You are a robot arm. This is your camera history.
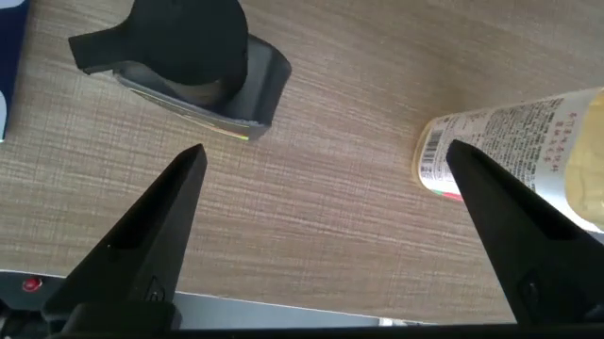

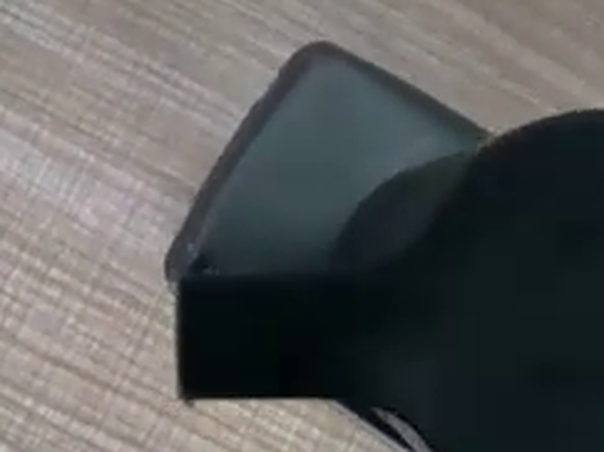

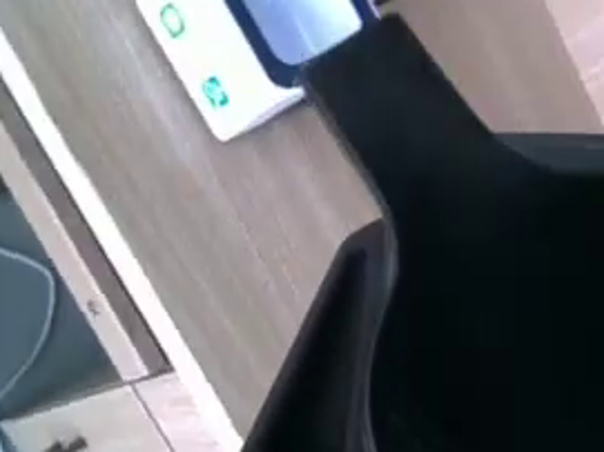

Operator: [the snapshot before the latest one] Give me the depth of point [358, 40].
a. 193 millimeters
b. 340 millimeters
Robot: a.
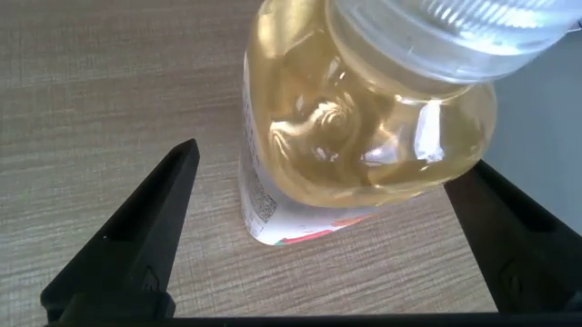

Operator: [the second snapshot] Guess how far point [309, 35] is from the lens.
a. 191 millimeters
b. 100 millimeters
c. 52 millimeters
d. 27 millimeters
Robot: a.
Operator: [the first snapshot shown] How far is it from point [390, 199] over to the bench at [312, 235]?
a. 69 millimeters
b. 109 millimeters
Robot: a.
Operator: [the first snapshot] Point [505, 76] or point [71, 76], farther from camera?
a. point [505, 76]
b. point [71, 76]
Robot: a.
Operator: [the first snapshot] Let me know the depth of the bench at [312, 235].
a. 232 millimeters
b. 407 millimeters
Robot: a.
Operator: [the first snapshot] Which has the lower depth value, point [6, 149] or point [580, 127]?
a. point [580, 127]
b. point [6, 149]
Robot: a.
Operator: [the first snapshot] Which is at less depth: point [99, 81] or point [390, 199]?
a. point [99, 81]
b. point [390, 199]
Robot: a.
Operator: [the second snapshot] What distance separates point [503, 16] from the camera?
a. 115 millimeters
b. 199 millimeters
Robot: b.
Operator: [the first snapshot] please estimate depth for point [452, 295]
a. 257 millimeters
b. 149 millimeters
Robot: a.
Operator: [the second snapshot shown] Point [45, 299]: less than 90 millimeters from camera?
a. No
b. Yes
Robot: a.
